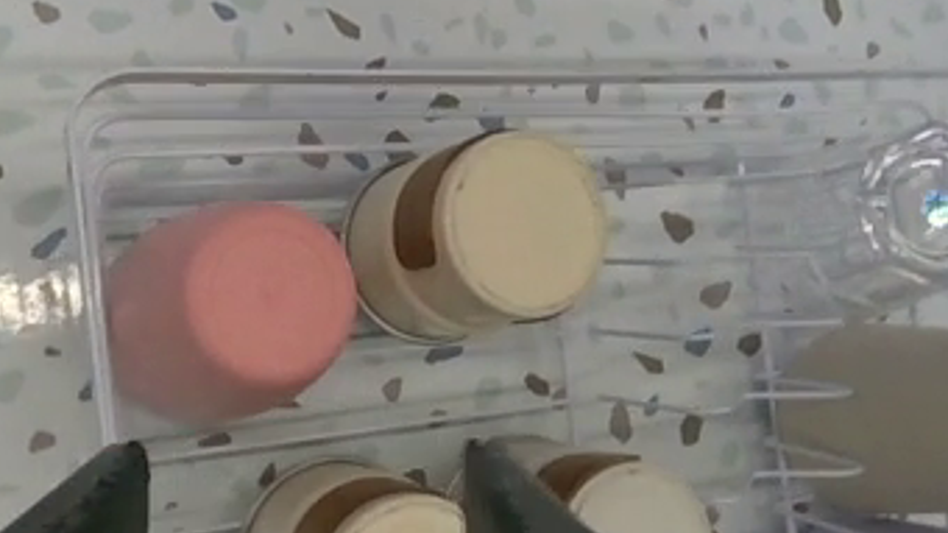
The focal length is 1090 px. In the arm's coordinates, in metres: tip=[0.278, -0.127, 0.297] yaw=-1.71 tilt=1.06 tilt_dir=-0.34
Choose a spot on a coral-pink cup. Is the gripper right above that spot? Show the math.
Coral-pink cup: at (230, 302)
Spot straight below the gripper: (79, 467)
Offset right in the picture ≈ 0.025 m
Offset up in the picture ≈ 0.046 m
Picture right, in the arm's axes = (cos(yaw), sin(yaw)) = (cos(-1.71), sin(-1.71)) = (-0.139, -0.990)
Picture up, in the arm's axes = (-sin(yaw), cos(yaw)) = (0.990, -0.139)
Move = offset right × picture right + offset up × picture up = 0.025 × (-0.139, -0.990) + 0.046 × (0.990, -0.139) = (0.042, -0.031) m
New position = tip + move = (0.278, -0.127) + (0.042, -0.031) = (0.320, -0.158) m
Distance to move = √(0.042² + (-0.031)²) = 0.052 m
Lined up (within 0.02 m)? 0.052 ≥ 0.02, so no
